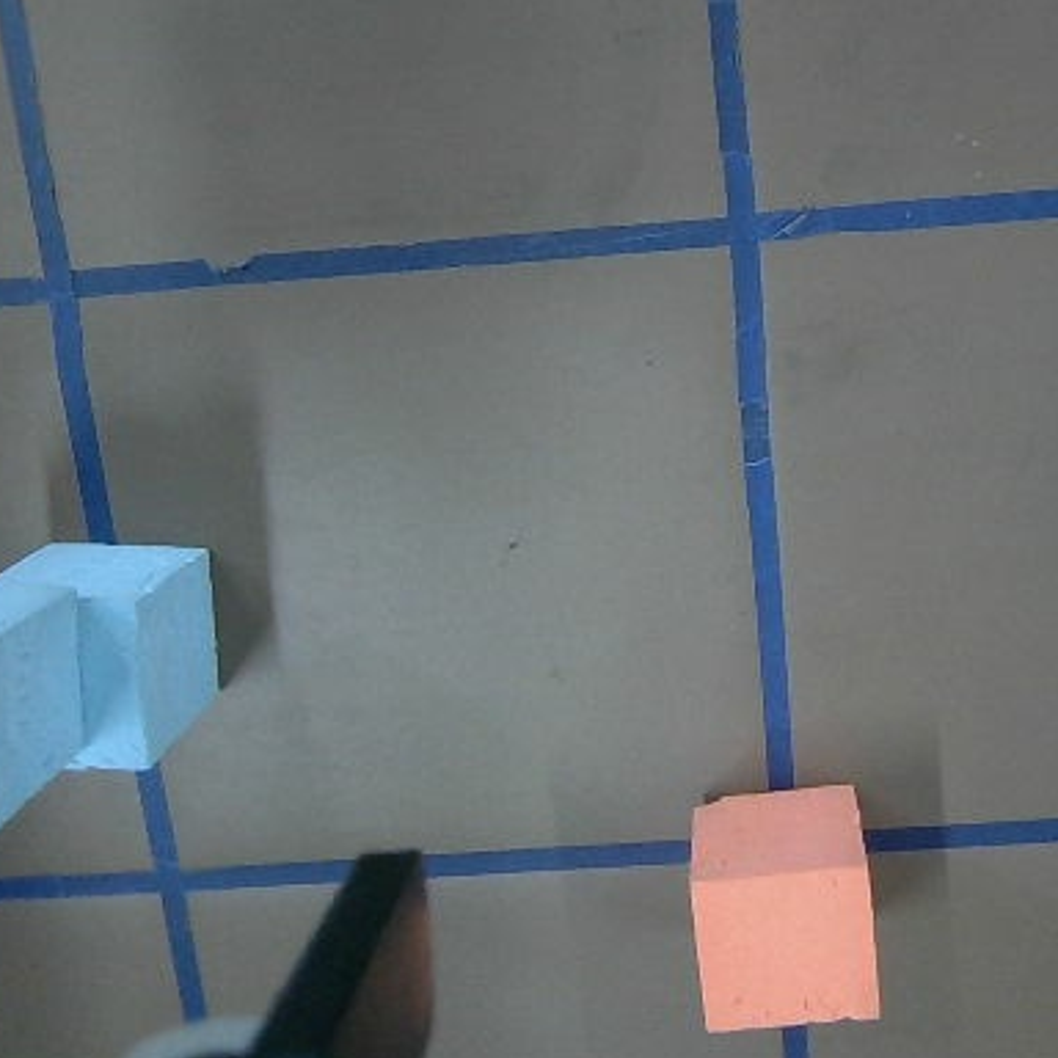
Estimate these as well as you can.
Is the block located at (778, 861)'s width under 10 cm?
Yes.
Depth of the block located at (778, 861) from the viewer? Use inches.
Depth: 17.4 in.
